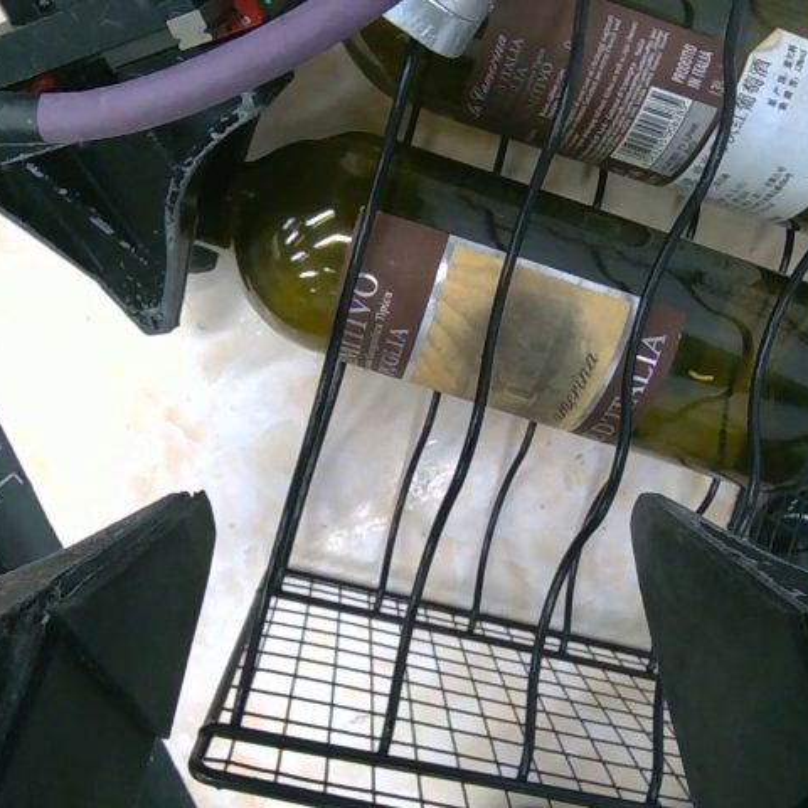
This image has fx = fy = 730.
From the camera's view, which way should the brown label seen at 650,85 be slid if it is meant to get closer to the wine bottle seen at 283,214 sideways: right or left?
Left
Tracing a straight line with your finger from the brown label seen at 650,85 toward the wine bottle seen at 283,214, do you move left or right?
Left
